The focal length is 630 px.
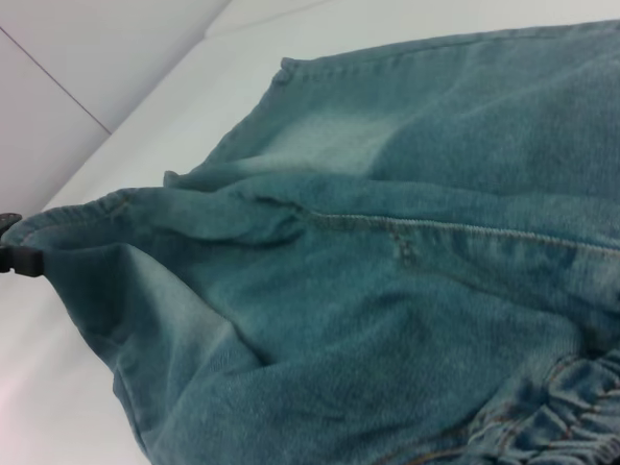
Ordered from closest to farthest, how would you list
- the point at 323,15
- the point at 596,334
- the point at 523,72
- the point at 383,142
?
the point at 596,334 < the point at 523,72 < the point at 383,142 < the point at 323,15

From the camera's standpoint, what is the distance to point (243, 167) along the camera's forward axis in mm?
474

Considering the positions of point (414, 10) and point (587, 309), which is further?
point (414, 10)

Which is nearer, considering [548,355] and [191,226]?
[548,355]

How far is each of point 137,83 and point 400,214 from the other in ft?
2.299

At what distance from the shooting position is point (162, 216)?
1.636ft

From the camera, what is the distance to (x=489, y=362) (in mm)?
245

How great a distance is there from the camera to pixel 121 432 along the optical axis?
1.257 ft

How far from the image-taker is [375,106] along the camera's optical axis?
0.441 metres

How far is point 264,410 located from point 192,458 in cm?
4.3

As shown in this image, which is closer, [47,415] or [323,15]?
[47,415]

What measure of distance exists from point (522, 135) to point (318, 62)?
0.275 metres

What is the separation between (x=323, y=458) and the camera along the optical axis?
0.255m

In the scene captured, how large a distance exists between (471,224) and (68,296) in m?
0.311

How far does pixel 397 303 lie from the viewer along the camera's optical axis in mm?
292

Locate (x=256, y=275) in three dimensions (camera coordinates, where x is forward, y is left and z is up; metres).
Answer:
(0.394, 0.034, -0.027)

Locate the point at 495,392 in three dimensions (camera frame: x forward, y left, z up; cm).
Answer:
(23.8, -6.9, -6.0)

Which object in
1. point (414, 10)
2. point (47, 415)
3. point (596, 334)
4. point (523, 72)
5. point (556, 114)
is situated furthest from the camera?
point (414, 10)

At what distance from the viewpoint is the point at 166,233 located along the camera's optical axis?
492 millimetres

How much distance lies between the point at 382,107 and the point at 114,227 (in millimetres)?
234

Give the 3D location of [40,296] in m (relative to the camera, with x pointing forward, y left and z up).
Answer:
(0.626, 0.265, -0.063)

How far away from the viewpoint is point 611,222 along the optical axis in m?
0.224

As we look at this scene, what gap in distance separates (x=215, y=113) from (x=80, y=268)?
0.276 meters
